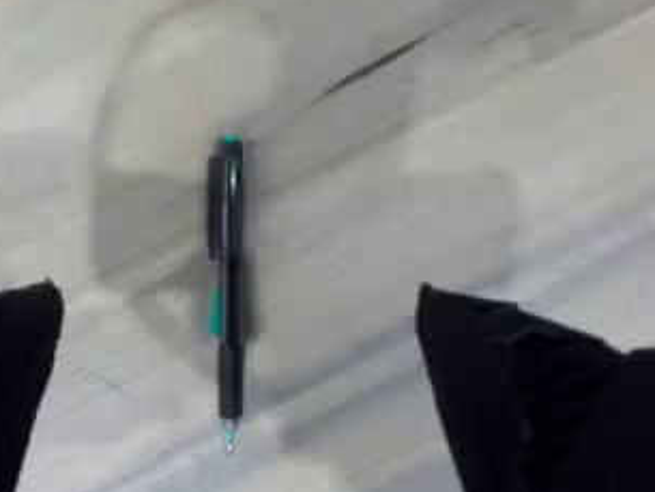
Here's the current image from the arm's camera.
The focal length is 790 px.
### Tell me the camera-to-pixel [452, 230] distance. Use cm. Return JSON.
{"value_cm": 37.2}

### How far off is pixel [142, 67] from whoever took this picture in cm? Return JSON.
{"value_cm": 34.3}

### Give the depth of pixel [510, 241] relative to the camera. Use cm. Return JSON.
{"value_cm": 37.7}

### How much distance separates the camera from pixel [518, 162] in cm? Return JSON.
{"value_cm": 37.3}

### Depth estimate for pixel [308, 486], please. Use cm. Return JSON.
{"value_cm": 37.6}

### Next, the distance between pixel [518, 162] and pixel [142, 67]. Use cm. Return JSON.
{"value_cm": 17.6}

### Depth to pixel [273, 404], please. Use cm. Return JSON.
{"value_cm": 36.9}

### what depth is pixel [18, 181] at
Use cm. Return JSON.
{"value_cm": 34.0}

